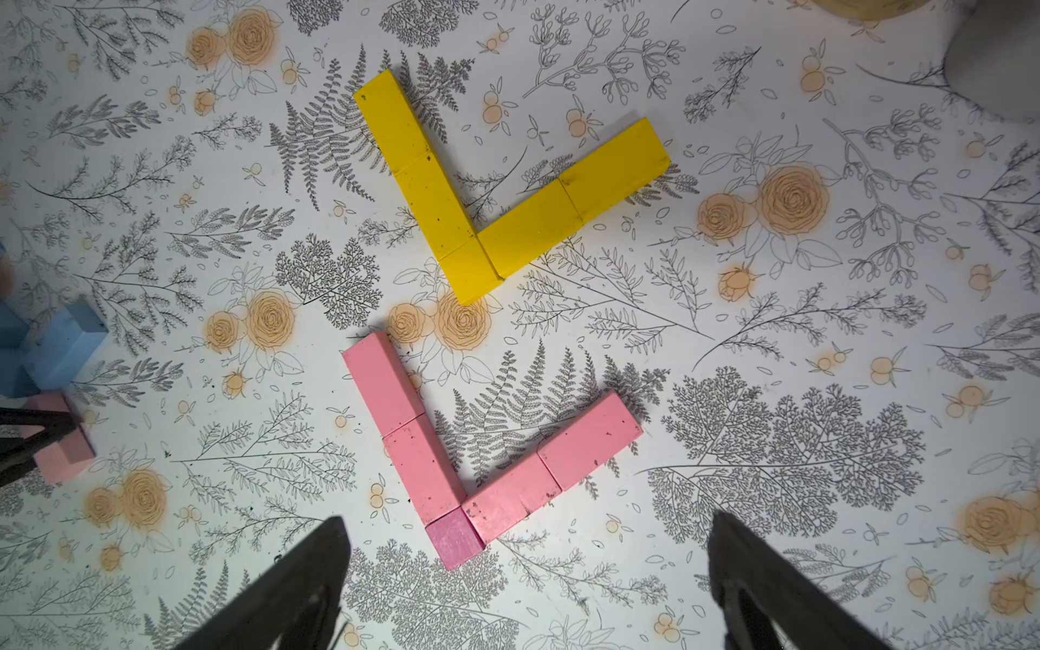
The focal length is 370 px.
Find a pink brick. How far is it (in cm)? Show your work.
Pixel: (431, 481)
Opposite edges: (403, 426), (446, 513)
Size in pixels = √((446 - 403)² + (513 - 426)²) = 97 px
True size ≈ 6.0 cm
Depth = focal length × true size / size in pixels = 370 × 6.0 / 97 = 22.9 cm
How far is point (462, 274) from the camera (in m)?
0.238
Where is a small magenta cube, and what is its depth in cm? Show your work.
Pixel: (453, 535)
Opposite edges: (436, 549), (473, 527)
Size in pixels = √((473 - 436)² + (549 - 527)²) = 43 px
True size ≈ 2.9 cm
Depth = focal length × true size / size in pixels = 370 × 2.9 / 43 = 25.0 cm
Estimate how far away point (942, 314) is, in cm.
21.2
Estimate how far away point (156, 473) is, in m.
0.289
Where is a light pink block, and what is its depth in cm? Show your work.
Pixel: (374, 362)
Opposite edges: (361, 341), (404, 424)
Size in pixels = √((404 - 361)² + (424 - 341)²) = 93 px
True size ≈ 6.0 cm
Depth = focal length × true size / size in pixels = 370 × 6.0 / 93 = 23.9 cm
